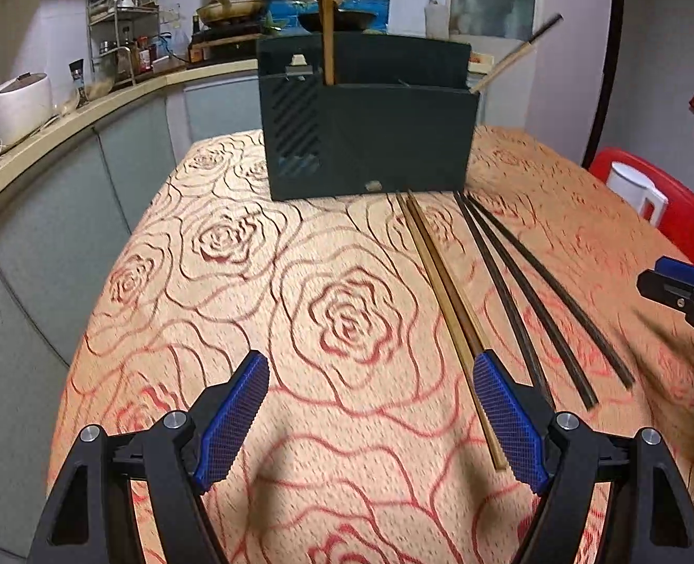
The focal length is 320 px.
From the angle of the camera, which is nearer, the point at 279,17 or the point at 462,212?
the point at 462,212

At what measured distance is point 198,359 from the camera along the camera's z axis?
178mm

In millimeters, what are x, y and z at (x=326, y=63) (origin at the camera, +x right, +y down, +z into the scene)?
(-20, -179, 223)

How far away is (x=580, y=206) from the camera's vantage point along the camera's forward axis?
32.5 cm

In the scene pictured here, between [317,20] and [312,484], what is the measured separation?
4.373 ft

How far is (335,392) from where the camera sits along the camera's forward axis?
0.17 m

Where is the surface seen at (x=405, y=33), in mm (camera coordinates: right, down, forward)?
(272, -1243, 1256)

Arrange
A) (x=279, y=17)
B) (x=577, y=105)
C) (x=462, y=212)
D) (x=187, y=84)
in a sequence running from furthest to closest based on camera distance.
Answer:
1. (x=279, y=17)
2. (x=187, y=84)
3. (x=577, y=105)
4. (x=462, y=212)

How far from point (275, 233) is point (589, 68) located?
1148 millimetres

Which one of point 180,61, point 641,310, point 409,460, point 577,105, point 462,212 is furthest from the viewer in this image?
point 180,61

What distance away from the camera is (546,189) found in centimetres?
35.4

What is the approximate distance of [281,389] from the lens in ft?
0.54

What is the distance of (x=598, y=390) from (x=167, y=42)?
1.80m

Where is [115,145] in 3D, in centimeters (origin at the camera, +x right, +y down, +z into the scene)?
(-63.1, -35.6, 65.1)

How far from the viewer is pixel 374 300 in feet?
0.70

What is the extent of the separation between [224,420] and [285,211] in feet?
0.81

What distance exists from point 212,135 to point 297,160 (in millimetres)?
962

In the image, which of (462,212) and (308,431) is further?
(462,212)

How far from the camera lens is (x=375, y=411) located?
6.15 inches

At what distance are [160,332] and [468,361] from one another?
0.650 feet

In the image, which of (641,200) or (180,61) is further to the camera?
(180,61)

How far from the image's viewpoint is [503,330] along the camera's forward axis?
0.19 meters

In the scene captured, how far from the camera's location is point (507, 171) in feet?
1.27
